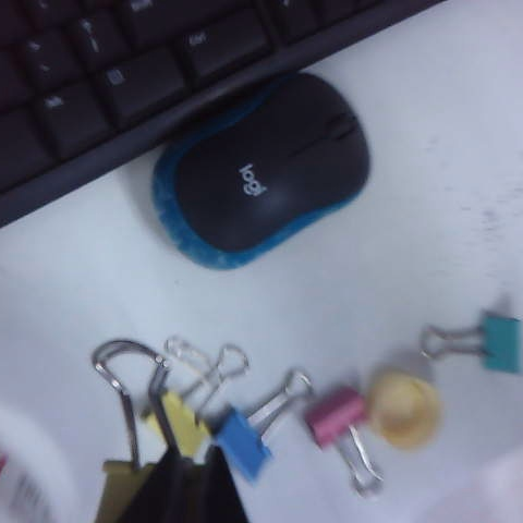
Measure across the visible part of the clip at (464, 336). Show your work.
Real size: about 4.3 cm
Opposite edges: (425, 329), (518, 347)
Size in the image = sqrt((518 - 425)^2 + (347 - 329)^2) = 95 px
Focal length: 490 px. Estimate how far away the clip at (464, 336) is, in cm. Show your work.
Distance = focal length * real size / size in the image = 490 * 4.3 / 95 = 22.2 cm
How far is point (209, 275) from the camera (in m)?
0.208
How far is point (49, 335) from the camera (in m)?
0.192
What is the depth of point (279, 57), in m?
0.198
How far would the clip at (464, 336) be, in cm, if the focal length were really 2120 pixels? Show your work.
Distance = focal length * real size / size in the image = 2120 * 4.3 / 95 = 96.0 cm
